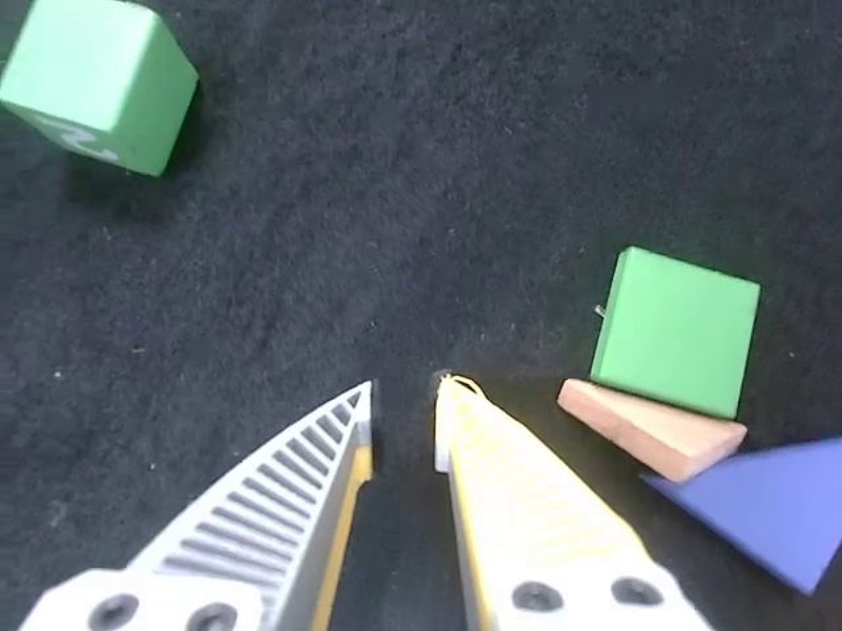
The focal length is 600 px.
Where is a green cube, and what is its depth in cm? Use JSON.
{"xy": [99, 86], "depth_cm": 12.5}
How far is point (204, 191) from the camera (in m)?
0.151
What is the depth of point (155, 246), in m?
0.149
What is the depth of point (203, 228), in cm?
15.0
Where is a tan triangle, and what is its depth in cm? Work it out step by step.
Position in the image: (655, 431)
Edge pixels: (576, 417), (724, 457)
Span in the image = sqrt((724 - 576)^2 + (457 - 417)^2) = 153 px
Real span ≈ 3.5 cm
Distance from the camera = focal length * real span / span in the image = 600 * 3.5 / 153 = 13.7 cm
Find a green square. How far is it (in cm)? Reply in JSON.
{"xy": [675, 331], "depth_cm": 14.4}
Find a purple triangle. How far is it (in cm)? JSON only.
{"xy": [772, 506], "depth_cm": 14.0}
